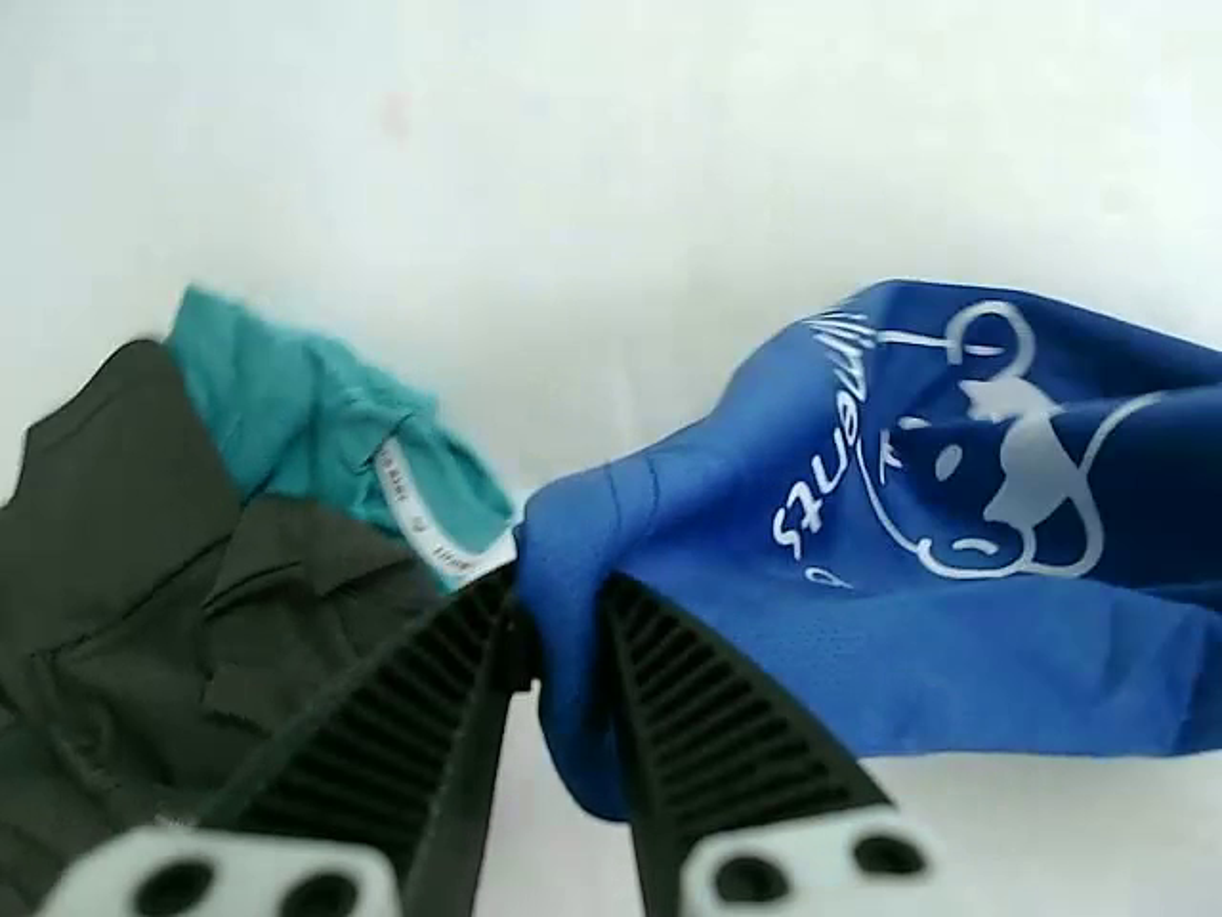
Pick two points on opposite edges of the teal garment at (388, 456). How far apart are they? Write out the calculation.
True size ≈ 12.5 cm
Edges: (186, 380), (509, 503)
Apparent size = √((509 − 186)² + (503 − 380)²) = 346 px
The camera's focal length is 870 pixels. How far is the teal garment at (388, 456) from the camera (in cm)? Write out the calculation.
Distance from the camera = focal length × true size ÷ apparent size = 870 × 12.5 ÷ 346 = 31.4 cm
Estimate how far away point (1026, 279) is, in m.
0.271
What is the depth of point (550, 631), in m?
0.123
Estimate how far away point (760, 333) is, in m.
0.287
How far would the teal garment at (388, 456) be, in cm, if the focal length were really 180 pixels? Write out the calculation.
Distance from the camera = focal length × true size ÷ apparent size = 180 × 12.5 ÷ 346 = 6.5 cm
